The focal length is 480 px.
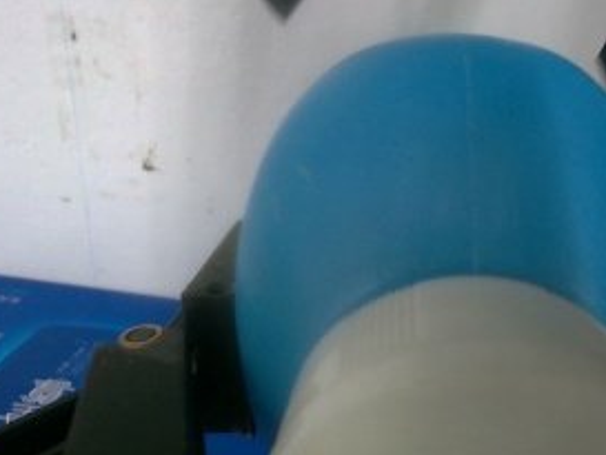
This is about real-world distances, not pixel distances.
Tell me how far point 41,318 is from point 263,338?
0.247 metres

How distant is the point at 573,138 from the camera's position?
75mm

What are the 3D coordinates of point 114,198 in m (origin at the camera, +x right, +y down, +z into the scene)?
(-0.110, -0.017, 0.301)

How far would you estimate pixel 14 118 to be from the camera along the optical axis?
0.962 feet

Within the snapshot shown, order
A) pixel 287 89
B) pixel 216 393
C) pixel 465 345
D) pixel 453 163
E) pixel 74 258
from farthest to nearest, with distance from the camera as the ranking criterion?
pixel 74 258, pixel 287 89, pixel 216 393, pixel 453 163, pixel 465 345

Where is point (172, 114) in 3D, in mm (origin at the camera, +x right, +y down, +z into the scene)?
(-71, -63, 277)

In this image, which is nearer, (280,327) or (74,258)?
(280,327)

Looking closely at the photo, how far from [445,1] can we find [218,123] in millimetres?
136

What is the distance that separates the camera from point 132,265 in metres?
0.315

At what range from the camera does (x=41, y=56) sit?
0.912 ft

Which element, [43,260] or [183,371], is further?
[43,260]

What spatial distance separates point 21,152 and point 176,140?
9.3cm

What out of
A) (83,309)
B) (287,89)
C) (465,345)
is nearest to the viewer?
(465,345)

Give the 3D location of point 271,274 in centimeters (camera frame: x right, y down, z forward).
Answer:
(-0.5, 0.8, 8.4)

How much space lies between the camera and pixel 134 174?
293 millimetres

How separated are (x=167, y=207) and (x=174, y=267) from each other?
3.9 cm

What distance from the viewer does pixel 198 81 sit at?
10.54 inches

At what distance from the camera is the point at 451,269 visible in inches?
2.81

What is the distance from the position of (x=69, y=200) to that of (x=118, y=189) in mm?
32

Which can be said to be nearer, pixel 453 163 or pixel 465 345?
pixel 465 345

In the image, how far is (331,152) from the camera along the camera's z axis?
8.2 centimetres

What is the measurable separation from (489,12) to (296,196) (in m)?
0.201

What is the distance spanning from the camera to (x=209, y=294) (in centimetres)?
9.4
